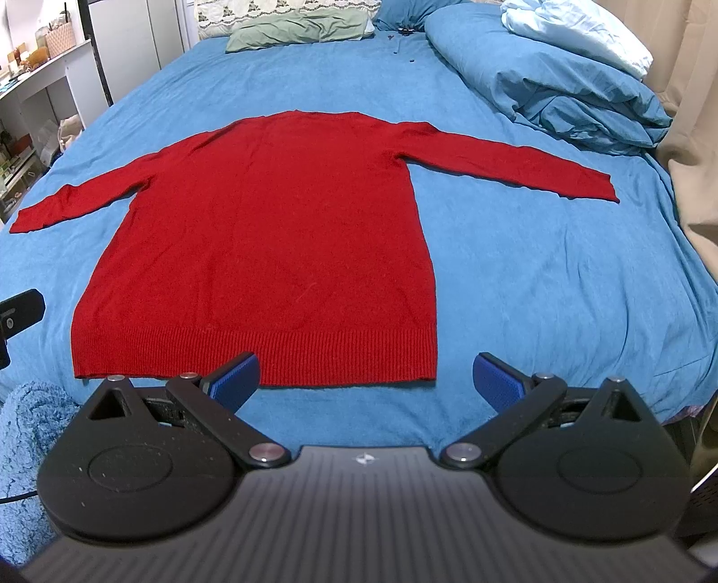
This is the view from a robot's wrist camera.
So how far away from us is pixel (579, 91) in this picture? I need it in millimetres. 499 mm.
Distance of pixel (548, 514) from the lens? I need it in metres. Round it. 0.04 m.
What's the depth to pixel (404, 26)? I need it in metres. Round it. 1.25 m.
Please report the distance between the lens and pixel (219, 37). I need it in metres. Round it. 1.33 m.
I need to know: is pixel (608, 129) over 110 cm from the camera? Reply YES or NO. NO.
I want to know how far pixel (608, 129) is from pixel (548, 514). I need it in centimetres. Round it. 79 cm.
